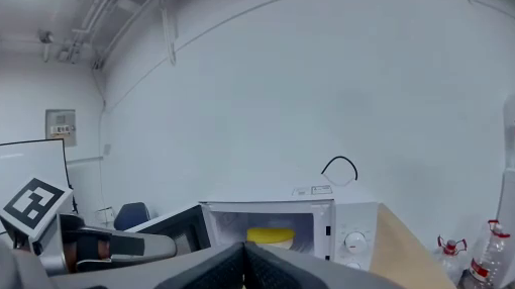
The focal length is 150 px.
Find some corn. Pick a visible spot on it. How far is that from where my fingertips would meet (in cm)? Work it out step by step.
Where the fingertips would meet: at (237, 236), depth ≈ 10.7 cm
Corn: at (271, 234), depth ≈ 45.0 cm
Ahead = object depth − fingertip depth = 45.0 − 10.7 = 34.3 cm
Right of the fingertips ≈ 8.3 cm
Down from the fingertips ≈ 16.8 cm
Total distance = √(ahead² + right² + down²) = √(34.3² + 8.3² + 16.8²) = 39.1 cm
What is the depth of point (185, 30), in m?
1.012
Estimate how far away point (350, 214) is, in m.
0.229
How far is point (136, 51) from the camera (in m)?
1.319
